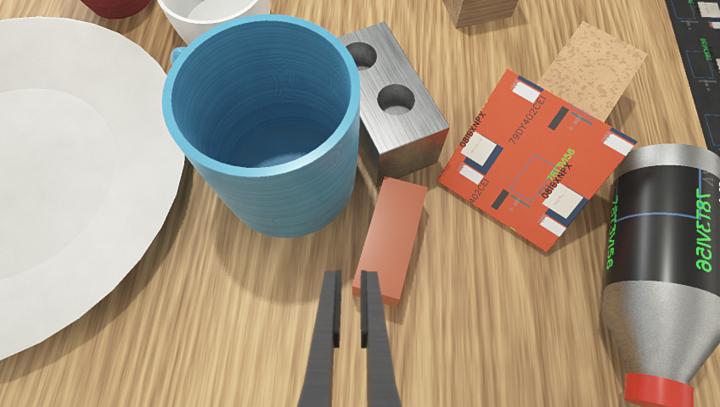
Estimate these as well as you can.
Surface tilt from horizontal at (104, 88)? Approximately 17°.
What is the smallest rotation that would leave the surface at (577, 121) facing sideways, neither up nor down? Approximately 47°.
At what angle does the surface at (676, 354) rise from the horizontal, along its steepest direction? Approximately 30°.
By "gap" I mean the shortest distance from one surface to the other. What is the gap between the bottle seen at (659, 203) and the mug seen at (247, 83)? Approximately 6 in.
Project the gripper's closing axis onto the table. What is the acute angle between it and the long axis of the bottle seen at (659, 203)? Approximately 74°.
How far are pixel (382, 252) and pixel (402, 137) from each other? Approximately 3 in.
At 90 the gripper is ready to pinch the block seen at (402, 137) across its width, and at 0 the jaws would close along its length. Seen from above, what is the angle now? Approximately 66°.
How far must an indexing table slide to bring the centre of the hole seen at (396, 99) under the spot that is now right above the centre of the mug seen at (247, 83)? Approximately 3 in.
